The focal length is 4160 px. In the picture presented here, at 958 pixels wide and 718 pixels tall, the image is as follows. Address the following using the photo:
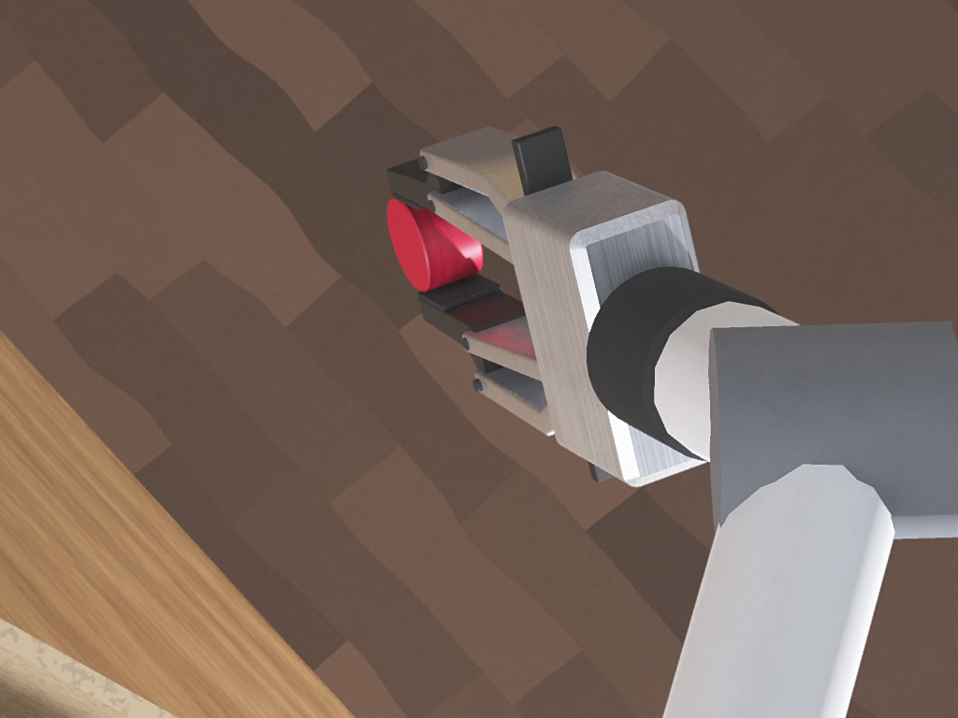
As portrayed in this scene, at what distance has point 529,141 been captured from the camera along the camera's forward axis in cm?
128.6

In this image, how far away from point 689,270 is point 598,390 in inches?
1.77

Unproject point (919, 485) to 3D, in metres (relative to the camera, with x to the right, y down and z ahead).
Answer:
(0.118, 0.034, 1.114)

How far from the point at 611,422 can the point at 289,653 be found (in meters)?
0.462

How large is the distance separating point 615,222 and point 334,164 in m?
1.385

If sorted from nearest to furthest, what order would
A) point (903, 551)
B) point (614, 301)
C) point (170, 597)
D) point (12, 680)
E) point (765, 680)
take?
point (765, 680), point (614, 301), point (12, 680), point (170, 597), point (903, 551)

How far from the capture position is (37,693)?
1542 millimetres

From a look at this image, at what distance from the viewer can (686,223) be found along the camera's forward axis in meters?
1.246

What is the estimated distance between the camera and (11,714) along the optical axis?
166.0 centimetres

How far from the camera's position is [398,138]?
2.617 meters

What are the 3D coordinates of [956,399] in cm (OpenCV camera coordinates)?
(12.8, 1.1, 111.2)

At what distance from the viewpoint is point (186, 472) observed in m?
2.562

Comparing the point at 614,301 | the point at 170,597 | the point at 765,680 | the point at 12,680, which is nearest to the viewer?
the point at 765,680

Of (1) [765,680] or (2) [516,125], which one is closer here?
(1) [765,680]

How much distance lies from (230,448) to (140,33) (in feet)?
0.914

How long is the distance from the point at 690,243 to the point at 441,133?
1.377 m

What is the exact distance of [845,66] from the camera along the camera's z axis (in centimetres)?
262.6

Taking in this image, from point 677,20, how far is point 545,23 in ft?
0.275

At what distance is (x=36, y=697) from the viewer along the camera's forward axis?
1.558 meters

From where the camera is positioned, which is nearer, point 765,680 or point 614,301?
point 765,680

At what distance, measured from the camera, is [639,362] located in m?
1.201

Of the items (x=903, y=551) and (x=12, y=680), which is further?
(x=903, y=551)

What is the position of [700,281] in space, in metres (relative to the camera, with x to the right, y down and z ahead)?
(0.065, -0.023, 1.218)
